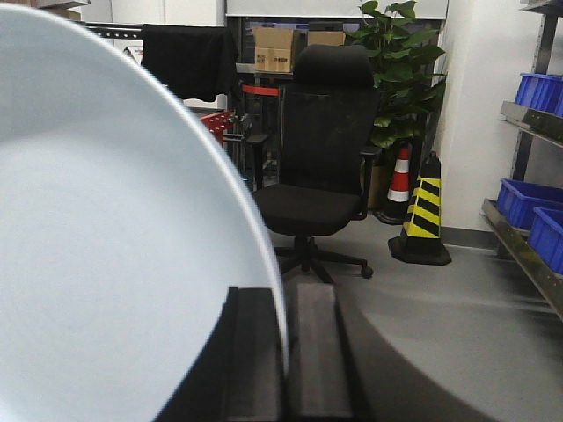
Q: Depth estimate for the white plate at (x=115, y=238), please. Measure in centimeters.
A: ~15.6 cm.
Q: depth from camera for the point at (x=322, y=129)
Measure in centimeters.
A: ~213.3 cm.
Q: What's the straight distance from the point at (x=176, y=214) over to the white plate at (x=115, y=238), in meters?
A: ~0.026 m.
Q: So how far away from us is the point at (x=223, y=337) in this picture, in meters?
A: ~0.090 m.
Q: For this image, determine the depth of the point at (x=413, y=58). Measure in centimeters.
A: ~262.3 cm.
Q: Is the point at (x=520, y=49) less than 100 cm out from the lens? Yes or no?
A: No.
